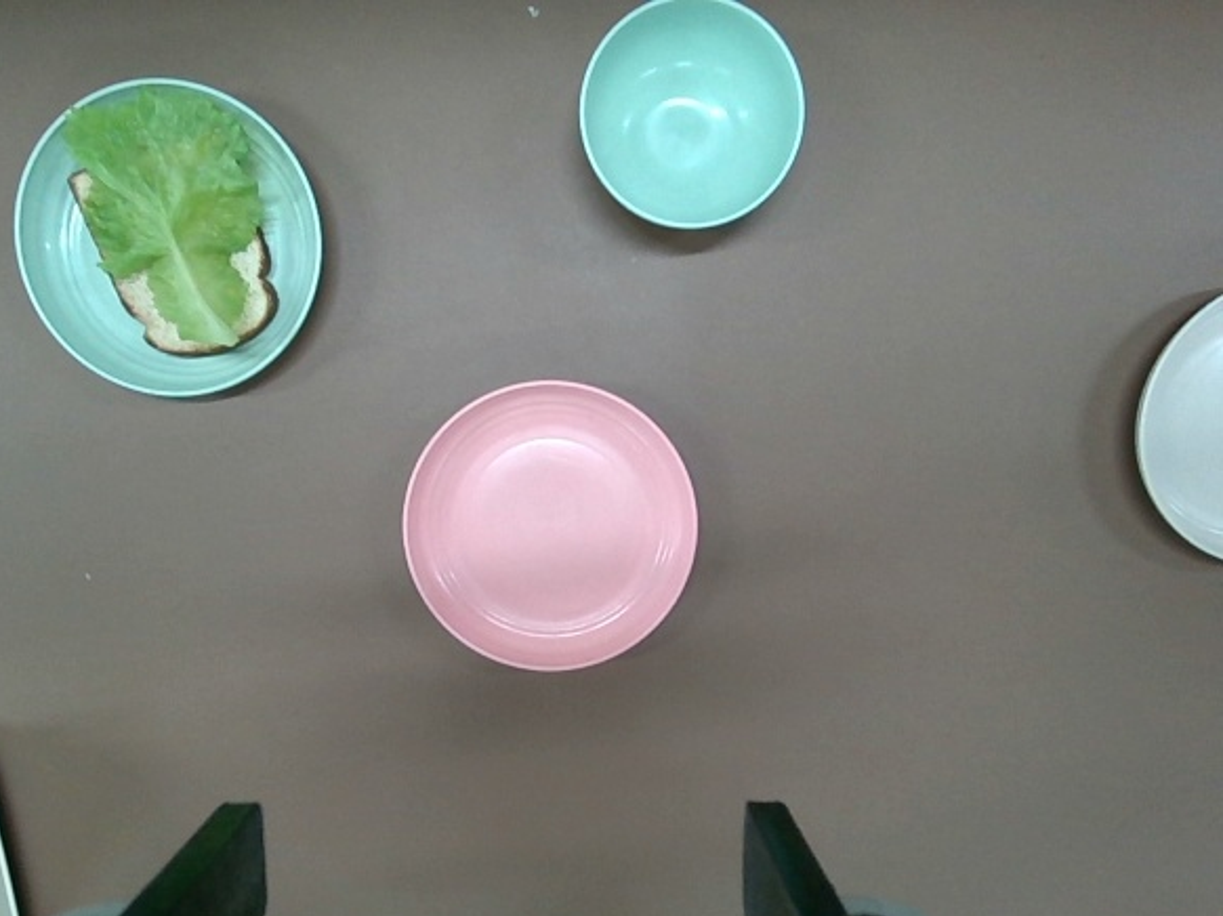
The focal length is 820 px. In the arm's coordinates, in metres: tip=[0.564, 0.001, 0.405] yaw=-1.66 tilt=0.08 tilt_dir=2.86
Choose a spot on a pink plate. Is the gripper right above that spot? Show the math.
Pink plate: pixel (547, 524)
Where the gripper would land: (551, 506)
Gap right in the image: about -0.003 m
Gap up in the image: about -0.012 m
Image right, in the arm's axes = (cos(yaw), sin(yaw)) = (cos(-1.66), sin(-1.66)) = (-0.089, -0.996)
Image up, in the arm's axes = (-sin(yaw), cos(yaw)) = (0.996, -0.089)
Move = gap right * image right + gap up * image up = -0.003 * (-0.089, -0.996) + (-0.012) * (0.996, -0.089) = (-0.012, 0.004) m
Target = tip + move = (0.564, 0.001) + (-0.012, 0.004) = (0.552, 0.005) m
Distance to move = sqrt((-0.012)^2 + 0.004^2) = 0.013 m
Lined up (within 0.02 m)? 0.013 < 0.02, so yes
